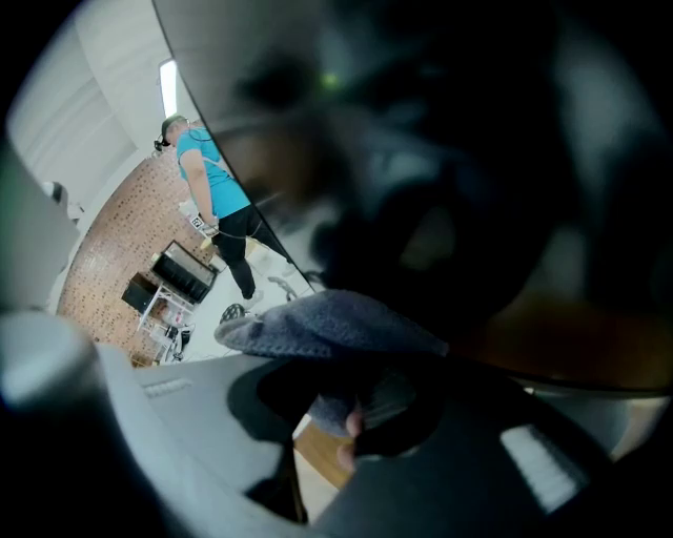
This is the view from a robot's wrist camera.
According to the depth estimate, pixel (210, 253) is 2.61 m from the camera.
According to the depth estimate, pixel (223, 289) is 2.16 m from the camera.
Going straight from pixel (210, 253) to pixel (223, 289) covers 1.02 m.
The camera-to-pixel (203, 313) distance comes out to 2.03 m.
